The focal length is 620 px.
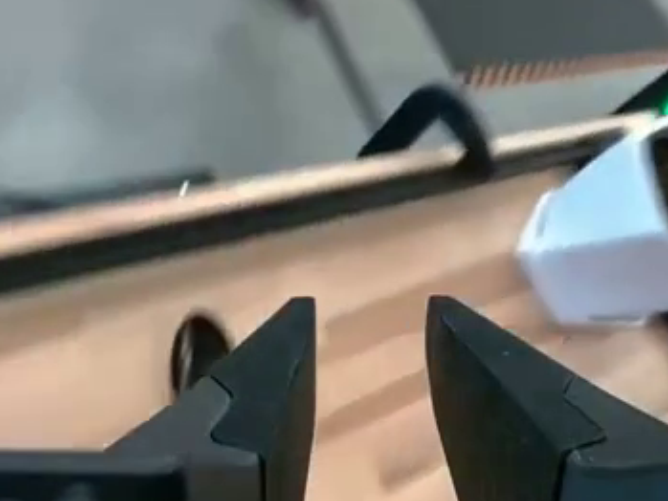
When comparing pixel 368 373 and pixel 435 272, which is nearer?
pixel 368 373

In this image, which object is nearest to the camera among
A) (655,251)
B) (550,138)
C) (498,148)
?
(655,251)

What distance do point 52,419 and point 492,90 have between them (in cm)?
192.3

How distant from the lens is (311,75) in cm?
172.3

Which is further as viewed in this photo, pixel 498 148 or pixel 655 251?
pixel 498 148

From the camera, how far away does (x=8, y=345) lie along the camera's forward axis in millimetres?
337

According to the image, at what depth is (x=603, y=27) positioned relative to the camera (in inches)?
99.50

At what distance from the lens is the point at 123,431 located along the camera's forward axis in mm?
345

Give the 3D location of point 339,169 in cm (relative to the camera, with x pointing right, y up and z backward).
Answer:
(0.4, 6.3, -47.9)

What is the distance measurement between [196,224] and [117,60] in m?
1.242

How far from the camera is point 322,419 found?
0.397m

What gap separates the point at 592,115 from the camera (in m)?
2.190

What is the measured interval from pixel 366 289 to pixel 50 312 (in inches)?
8.28

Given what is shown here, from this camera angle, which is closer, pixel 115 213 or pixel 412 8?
pixel 115 213

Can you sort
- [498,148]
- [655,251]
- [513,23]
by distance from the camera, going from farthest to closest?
[513,23] > [498,148] > [655,251]

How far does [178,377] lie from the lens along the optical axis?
1.199ft

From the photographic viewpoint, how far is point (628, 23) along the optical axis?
2.621 m

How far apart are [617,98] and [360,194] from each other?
85.26 inches

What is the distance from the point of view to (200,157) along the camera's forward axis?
4.800ft

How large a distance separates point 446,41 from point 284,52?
0.631 m

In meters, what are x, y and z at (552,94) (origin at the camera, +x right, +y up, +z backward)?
(0.760, 0.545, -2.147)

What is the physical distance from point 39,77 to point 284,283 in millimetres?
1213

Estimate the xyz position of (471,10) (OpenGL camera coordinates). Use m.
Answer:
(0.493, 0.861, -2.184)
